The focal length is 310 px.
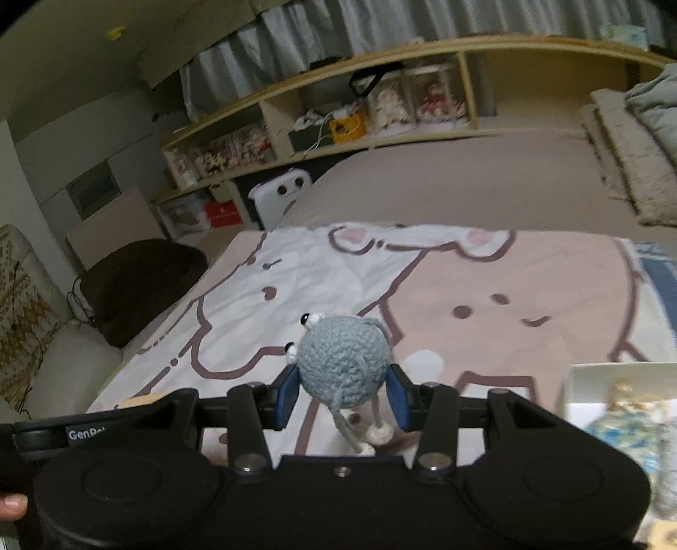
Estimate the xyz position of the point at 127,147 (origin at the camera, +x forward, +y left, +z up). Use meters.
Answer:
(1.742, 1.626, 1.086)

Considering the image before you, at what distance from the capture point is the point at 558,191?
49.8 centimetres

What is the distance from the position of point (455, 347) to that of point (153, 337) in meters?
0.448

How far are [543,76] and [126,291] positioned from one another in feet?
5.378

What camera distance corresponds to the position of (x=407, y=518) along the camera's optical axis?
0.041 meters

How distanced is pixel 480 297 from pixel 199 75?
1728 millimetres

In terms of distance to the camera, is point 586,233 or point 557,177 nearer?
point 586,233

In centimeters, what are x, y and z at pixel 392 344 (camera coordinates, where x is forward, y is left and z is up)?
(32.9, -4.9, -5.4)

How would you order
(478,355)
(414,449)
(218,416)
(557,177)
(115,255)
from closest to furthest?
(218,416) → (414,449) → (478,355) → (557,177) → (115,255)

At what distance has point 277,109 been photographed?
1.020m

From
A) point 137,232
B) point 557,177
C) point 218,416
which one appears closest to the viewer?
point 218,416

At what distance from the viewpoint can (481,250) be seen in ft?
1.308

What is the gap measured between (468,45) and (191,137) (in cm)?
131.0

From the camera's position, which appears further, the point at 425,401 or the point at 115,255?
the point at 115,255

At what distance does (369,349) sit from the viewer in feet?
0.410

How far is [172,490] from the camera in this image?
4.2cm

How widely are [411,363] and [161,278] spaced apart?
1.011 metres

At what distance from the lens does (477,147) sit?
725 mm

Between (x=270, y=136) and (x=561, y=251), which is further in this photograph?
(x=270, y=136)

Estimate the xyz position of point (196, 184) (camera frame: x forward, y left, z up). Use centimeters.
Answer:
(140.2, 75.4, 55.4)

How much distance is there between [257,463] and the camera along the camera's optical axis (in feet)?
0.178

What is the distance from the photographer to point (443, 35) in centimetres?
81.1

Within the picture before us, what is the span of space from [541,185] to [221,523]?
69.8 cm
